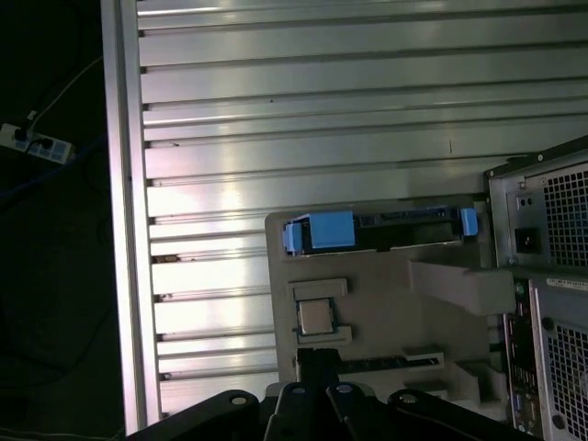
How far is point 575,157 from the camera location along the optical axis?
274 mm

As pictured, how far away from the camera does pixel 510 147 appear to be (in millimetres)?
389

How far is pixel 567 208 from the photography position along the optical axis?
29.4 cm

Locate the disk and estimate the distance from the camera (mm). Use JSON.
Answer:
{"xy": [386, 230], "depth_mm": 224}

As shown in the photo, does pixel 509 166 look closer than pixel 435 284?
No

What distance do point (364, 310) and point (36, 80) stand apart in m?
1.383

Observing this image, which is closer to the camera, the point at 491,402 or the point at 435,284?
the point at 435,284

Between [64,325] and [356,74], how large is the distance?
1221 millimetres

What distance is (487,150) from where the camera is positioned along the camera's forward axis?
388 mm

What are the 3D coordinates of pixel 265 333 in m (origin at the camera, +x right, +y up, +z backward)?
(-0.026, -0.112, -0.373)

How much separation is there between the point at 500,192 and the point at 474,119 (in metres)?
0.083

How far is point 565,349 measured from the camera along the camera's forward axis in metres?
0.288

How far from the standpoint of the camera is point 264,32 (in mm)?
389

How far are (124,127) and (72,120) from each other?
3.368ft

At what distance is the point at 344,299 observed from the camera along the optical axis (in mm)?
368

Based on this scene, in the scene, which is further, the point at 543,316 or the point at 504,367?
the point at 504,367

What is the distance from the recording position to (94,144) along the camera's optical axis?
1.202m

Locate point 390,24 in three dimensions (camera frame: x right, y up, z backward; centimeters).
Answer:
(10.8, 21.8, -39.3)
